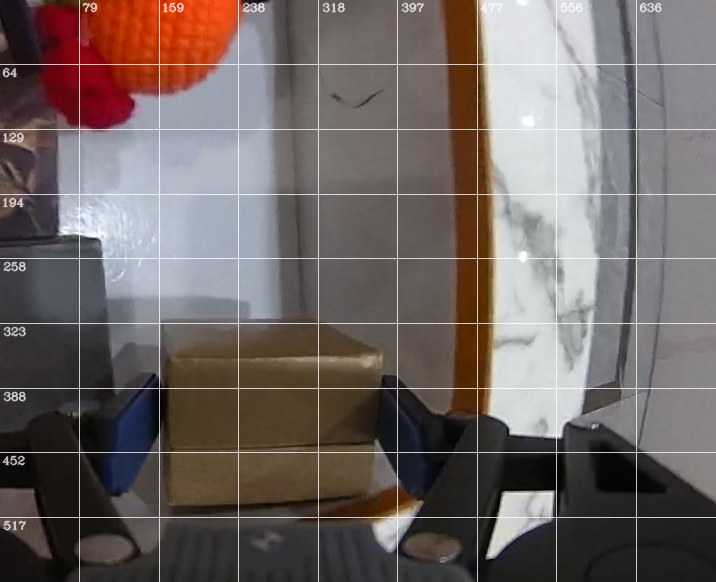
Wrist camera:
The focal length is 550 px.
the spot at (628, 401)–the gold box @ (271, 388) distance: 1.52 m
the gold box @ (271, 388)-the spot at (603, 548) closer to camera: The spot at (603, 548)
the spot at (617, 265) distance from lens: 1.27 m
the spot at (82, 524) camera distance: 0.06 m
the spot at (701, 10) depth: 1.24 m
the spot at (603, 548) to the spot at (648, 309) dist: 1.56 m
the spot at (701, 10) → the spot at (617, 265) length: 0.82 m
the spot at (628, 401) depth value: 1.40 m
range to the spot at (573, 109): 0.38 m
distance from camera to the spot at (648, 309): 1.40 m
